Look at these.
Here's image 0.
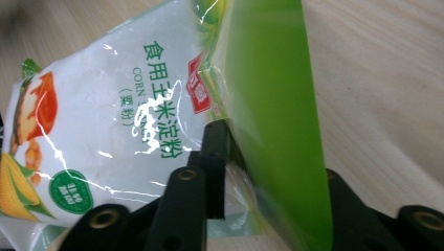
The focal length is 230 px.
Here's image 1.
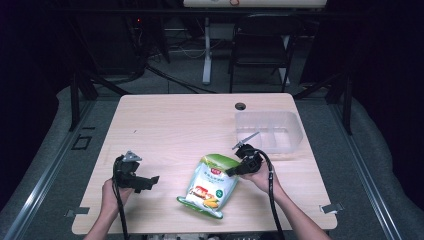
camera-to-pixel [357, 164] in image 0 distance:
11.9 centimetres
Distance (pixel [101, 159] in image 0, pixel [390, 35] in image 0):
17.2 centimetres
